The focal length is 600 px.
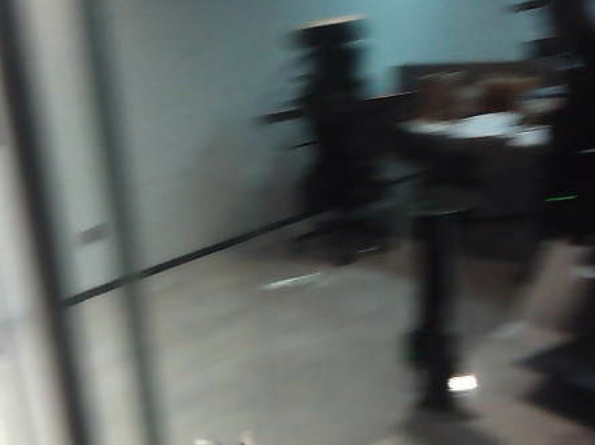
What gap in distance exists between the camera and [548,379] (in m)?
1.163

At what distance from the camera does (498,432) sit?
1038 mm

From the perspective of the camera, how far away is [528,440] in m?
1.013

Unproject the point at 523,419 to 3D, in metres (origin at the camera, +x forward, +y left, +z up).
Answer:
(1.063, -0.388, -0.338)

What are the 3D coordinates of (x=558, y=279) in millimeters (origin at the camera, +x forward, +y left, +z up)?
(1366, -578, -125)

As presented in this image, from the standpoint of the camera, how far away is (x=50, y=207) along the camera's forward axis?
0.713 meters

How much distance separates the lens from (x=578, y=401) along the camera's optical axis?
3.578 ft

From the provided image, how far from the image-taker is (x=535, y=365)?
1126mm

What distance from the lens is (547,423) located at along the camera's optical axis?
1.046m

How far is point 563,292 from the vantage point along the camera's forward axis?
4.367ft

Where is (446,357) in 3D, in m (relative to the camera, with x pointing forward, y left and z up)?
(1.071, -0.259, -0.236)

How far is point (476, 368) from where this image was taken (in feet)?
3.981
